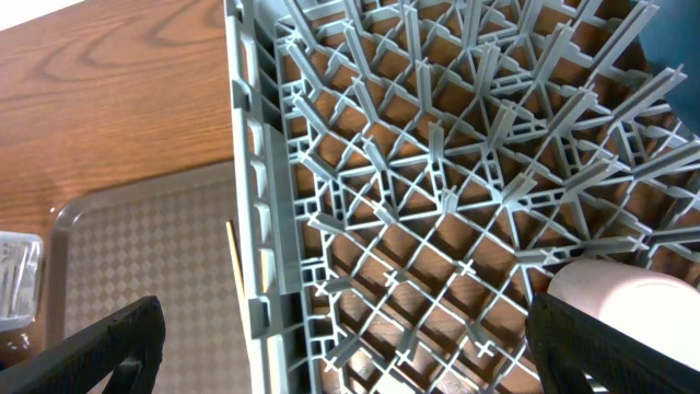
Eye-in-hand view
Which one is deeper in the image, pixel (615, 347) or pixel (470, 136)? Answer: Pixel (470, 136)
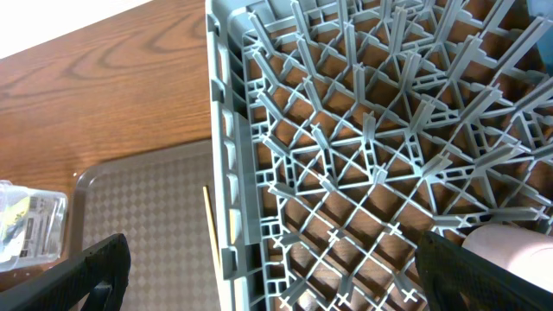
Which one is deeper in the image, pixel (320, 168) or pixel (142, 241)? Answer: Pixel (142, 241)
